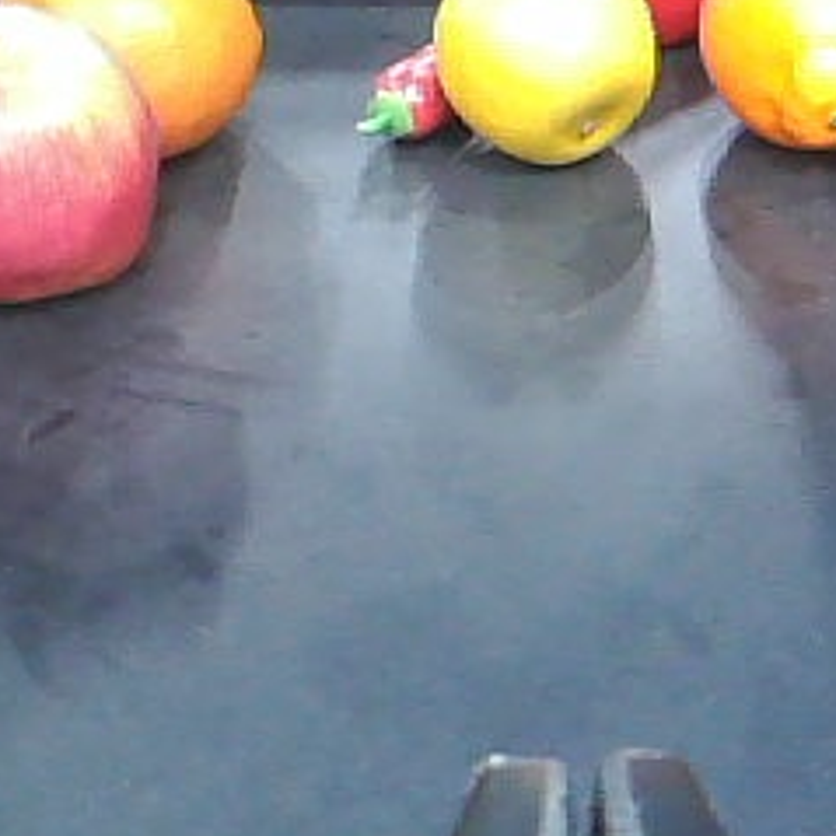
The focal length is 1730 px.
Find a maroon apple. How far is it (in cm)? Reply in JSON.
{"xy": [5, 134], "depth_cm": 52.7}
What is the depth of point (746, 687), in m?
0.43
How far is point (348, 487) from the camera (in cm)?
49.9
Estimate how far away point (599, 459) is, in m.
0.51
